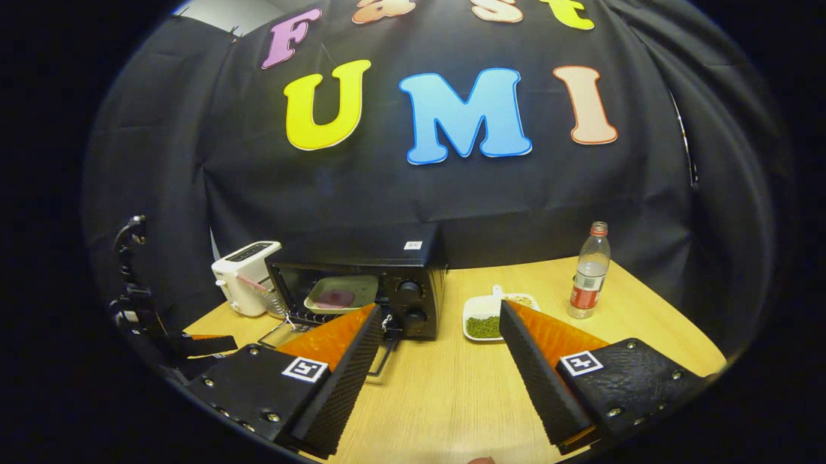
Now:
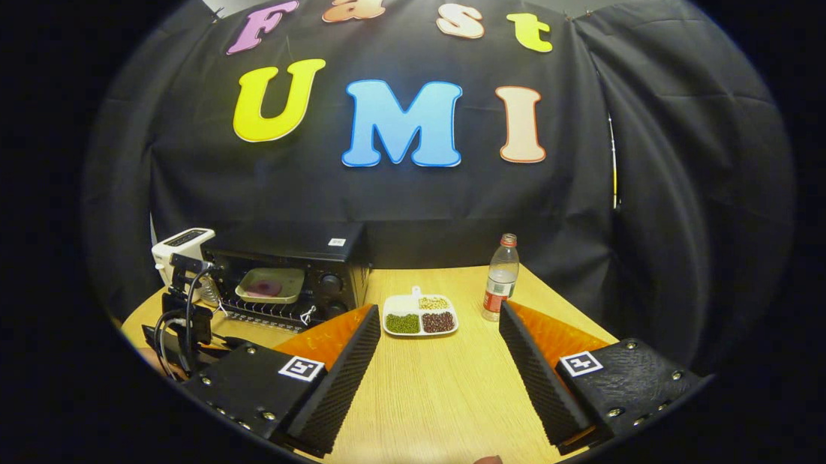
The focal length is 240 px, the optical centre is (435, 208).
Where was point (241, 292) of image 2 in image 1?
[311, 304]
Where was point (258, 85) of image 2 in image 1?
[305, 93]
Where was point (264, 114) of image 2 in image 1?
[317, 121]
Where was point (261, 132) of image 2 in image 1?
[318, 139]
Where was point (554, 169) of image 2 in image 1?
[628, 148]
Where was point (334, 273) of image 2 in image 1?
[414, 279]
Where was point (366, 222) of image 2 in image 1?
[440, 221]
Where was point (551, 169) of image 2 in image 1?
[625, 148]
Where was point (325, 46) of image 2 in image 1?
[364, 46]
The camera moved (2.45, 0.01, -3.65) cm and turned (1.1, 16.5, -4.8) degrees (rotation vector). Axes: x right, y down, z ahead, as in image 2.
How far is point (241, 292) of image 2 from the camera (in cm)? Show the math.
Same point in image 1: (311, 304)
Lens distortion: too large to triangulate
Depth ~ 35.5 cm
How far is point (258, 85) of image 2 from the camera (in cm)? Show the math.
Same point in image 1: (305, 93)
Lens distortion: too large to triangulate
Depth ~ 56.8 cm
